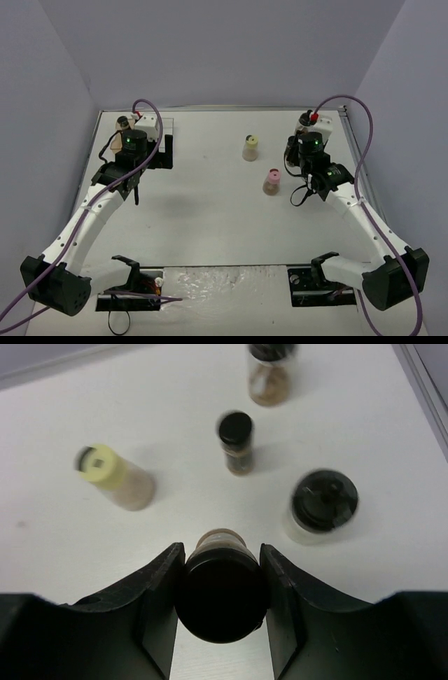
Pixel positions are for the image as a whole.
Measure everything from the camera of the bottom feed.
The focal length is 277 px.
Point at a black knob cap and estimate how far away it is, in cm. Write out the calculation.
Position in the image: (321, 505)
Edge pixels: (293, 515), (353, 485)
Size in the image = √((353 - 293)² + (515 - 485)²) = 67 px
Actual size ≈ 6.5 cm
Distance from the camera = focal length × actual size / size in the image = 277 × 6.5 / 67 = 26.9 cm
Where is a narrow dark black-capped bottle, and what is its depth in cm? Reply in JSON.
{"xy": [237, 442], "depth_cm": 30.1}
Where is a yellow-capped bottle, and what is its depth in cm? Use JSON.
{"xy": [115, 477], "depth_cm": 31.1}
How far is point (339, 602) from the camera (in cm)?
7.0
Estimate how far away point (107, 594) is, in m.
0.078
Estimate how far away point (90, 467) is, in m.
0.310
